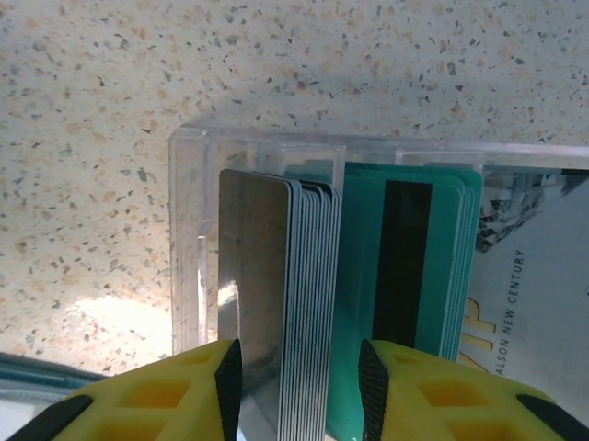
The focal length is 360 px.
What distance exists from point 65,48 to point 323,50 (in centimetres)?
8.9

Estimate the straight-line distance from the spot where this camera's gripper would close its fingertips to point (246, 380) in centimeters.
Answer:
2.3

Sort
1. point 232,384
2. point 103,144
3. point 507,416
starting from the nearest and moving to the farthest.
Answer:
point 507,416
point 232,384
point 103,144

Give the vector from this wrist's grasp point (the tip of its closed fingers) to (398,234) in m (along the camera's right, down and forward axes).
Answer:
(0.025, -0.032, 0.001)

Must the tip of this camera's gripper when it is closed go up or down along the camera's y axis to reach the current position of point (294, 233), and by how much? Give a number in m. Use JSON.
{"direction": "up", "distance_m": 0.032}

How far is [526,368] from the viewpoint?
91 millimetres

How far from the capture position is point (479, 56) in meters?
0.138

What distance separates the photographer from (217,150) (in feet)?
0.438

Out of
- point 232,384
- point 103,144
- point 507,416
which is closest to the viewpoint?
point 507,416

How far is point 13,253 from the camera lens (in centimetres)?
13.2

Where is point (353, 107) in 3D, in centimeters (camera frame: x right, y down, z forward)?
(2.2, -4.4, 13.6)

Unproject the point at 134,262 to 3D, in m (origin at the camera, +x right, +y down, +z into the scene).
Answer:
(-0.062, 0.015, 0.138)

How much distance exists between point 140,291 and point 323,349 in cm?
8.3

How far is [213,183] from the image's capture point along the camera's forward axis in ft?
0.445

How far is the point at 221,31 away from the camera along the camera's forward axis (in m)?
0.126

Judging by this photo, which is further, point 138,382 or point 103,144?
point 103,144

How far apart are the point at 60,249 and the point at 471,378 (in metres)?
0.140

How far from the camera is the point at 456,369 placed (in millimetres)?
71

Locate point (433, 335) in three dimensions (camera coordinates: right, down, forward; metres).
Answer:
(0.034, 0.027, 0.088)

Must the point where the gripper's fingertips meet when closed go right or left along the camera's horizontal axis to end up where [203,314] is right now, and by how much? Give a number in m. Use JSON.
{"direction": "left", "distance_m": 0.039}

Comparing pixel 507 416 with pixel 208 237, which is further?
pixel 208 237

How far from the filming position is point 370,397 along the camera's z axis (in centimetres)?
8.2

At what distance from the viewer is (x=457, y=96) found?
0.140m

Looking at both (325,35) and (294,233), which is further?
(325,35)

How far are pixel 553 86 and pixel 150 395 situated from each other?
0.176 m

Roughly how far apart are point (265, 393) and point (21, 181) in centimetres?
11.3
